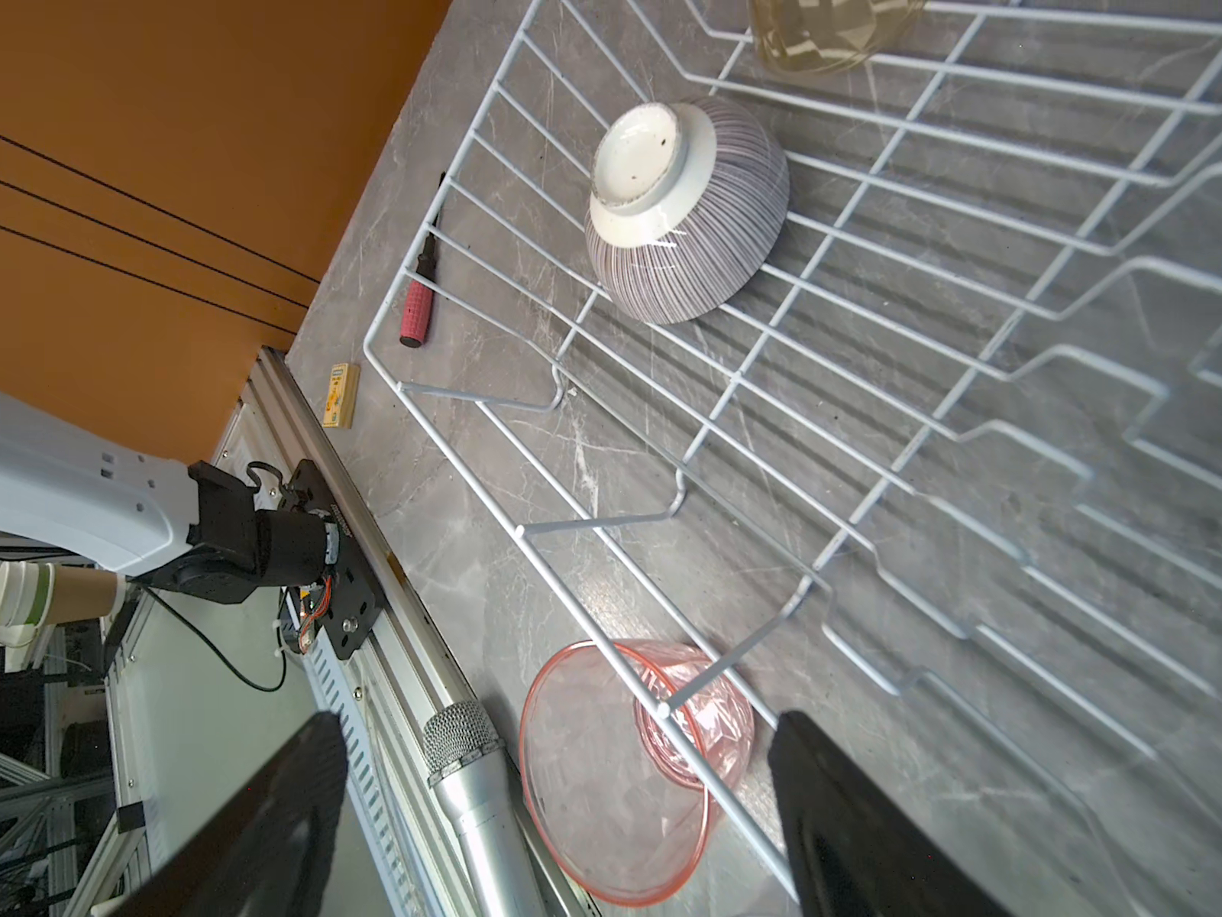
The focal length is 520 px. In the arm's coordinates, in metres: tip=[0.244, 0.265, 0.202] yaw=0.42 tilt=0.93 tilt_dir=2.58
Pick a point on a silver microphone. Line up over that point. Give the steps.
Silver microphone: at (476, 785)
Where the gripper would land: (798, 646)
Gap right in the picture ≈ -0.177 m
Gap up in the picture ≈ -0.078 m
Picture right, in the arm's axes = (cos(yaw), sin(yaw)) = (cos(0.42), sin(0.42)) = (0.913, 0.408)
Picture up, in the arm's axes = (-sin(yaw), cos(yaw)) = (-0.408, 0.913)
Move = gap right × picture right + gap up × picture up = -0.177 × (0.913, 0.408) + (-0.078) × (-0.408, 0.913) = (-0.130, -0.143) m
Target = tip + move = (0.244, 0.265) + (-0.130, -0.143) = (0.114, 0.122) m
Distance to move = √((-0.130)² + (-0.143)²) = 0.193 m
Already lined up (within 0.02 m)? 0.193 ≥ 0.02, so no
